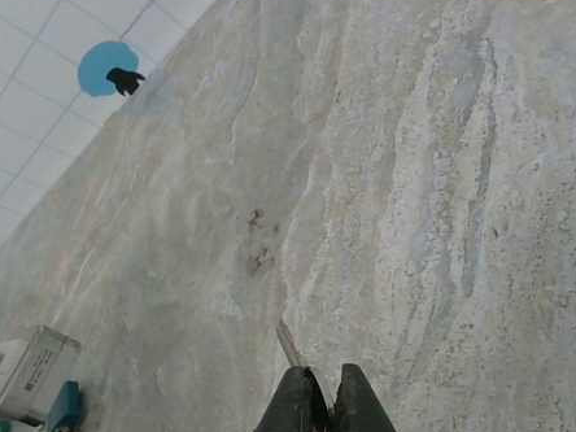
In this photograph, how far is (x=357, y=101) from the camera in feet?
0.997

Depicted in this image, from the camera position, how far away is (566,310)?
0.577 ft

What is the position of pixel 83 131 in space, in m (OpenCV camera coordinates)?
(-0.277, -0.115, 0.702)

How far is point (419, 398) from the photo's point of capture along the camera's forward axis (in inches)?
8.04

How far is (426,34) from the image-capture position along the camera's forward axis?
0.926 ft

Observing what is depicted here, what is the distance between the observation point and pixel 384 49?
304 millimetres

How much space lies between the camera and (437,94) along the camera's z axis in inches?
10.22

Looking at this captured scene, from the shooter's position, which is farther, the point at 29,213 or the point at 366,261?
the point at 29,213

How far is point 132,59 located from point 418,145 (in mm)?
480

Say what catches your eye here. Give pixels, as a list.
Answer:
- small silver key (287, 347)

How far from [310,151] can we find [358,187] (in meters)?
0.055

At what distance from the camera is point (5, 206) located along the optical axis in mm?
787

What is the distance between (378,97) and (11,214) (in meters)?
0.701

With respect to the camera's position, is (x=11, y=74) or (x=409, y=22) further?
(x=11, y=74)

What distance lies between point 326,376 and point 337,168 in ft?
0.386

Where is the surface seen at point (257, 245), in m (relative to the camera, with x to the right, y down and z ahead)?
(-0.019, 0.019, 0.321)

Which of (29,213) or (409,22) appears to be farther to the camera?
(29,213)

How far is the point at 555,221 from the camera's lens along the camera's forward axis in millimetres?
190
